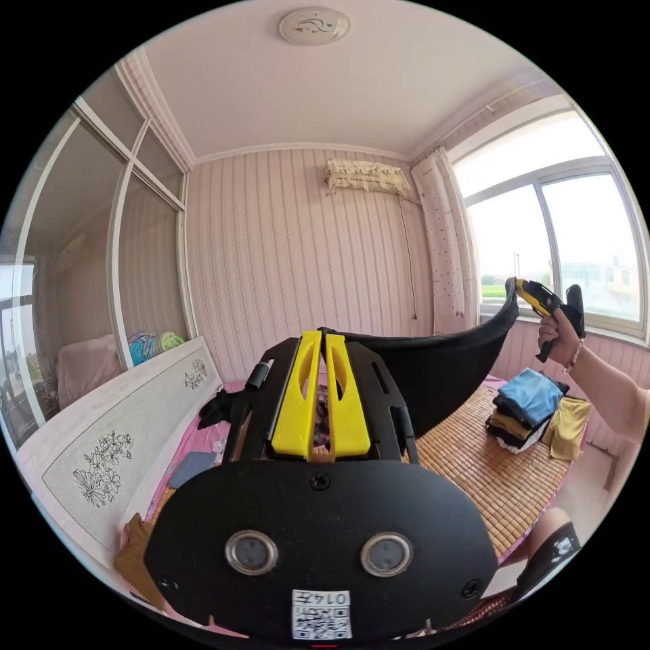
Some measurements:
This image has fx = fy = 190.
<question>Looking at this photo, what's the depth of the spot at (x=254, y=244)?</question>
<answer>It's 1.61 metres away.</answer>
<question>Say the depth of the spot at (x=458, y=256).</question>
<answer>It's roughly 1.68 metres from the lens.</answer>
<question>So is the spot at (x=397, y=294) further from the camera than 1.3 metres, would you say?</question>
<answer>yes</answer>
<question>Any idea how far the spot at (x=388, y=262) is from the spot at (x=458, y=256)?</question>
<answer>It's about 0.78 metres.</answer>
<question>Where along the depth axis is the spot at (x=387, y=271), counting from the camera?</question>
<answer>The camera is 1.96 metres from the spot at (x=387, y=271).</answer>
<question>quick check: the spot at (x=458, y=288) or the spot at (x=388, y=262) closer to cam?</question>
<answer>The spot at (x=458, y=288), by the look of it.</answer>
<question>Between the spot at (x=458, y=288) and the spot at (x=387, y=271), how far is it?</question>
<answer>That's roughly 0.78 metres.</answer>
